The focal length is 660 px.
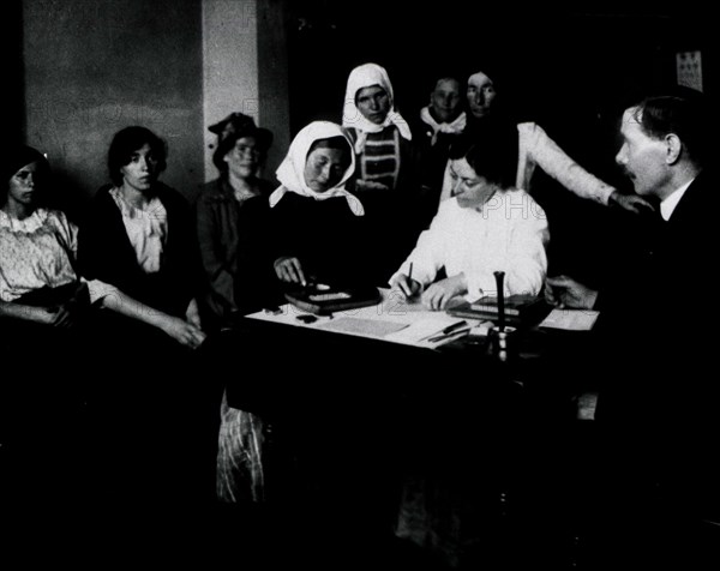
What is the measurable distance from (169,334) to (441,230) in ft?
4.80

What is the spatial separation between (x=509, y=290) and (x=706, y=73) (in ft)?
7.56

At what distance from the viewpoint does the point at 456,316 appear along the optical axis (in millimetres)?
2289

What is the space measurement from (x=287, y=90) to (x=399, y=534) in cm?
347

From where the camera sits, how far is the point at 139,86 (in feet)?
14.1

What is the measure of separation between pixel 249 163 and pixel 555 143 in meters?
1.82

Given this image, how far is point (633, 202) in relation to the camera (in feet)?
11.0

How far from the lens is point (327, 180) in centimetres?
321

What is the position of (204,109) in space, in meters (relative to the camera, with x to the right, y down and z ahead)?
(-1.10, -1.24, 4.68)

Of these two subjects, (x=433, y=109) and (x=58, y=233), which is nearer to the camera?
(x=58, y=233)

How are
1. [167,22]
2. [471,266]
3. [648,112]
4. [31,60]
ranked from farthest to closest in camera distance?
[167,22]
[31,60]
[471,266]
[648,112]

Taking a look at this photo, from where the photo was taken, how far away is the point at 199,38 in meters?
4.65

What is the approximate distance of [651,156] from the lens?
205 cm

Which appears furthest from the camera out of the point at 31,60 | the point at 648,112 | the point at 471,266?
the point at 31,60

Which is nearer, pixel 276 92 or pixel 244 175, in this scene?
pixel 244 175

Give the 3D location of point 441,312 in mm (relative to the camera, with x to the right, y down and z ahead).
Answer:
(295, 98, 2420)

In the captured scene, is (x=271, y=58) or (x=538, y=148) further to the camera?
(x=271, y=58)

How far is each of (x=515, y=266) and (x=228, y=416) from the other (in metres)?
1.35

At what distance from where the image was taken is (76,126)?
13.0 feet

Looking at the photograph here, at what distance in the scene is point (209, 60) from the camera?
15.3ft

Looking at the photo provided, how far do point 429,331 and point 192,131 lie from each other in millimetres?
3134

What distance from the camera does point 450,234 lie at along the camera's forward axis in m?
3.16

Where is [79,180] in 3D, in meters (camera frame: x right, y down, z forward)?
(-1.70, -0.64, 4.03)
